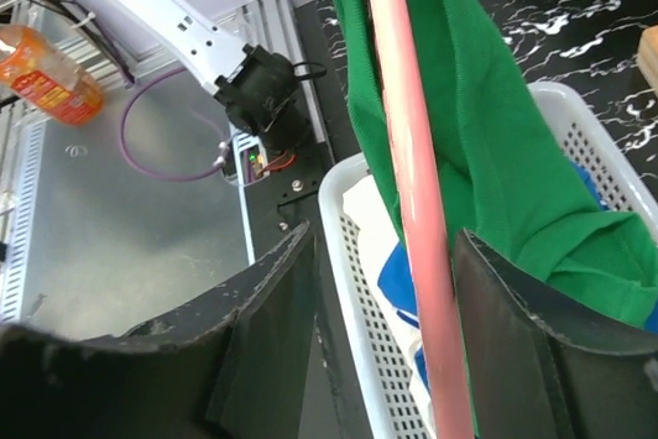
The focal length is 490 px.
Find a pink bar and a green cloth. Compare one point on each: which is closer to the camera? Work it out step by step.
Pink bar: at (405, 105), depth ≈ 14.5 cm
Green cloth: at (611, 278), depth ≈ 30.4 cm
Depths: 14.5 < 30.4
Answer: pink bar
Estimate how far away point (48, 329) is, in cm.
61.3
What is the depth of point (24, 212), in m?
0.729
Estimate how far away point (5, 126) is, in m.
0.846
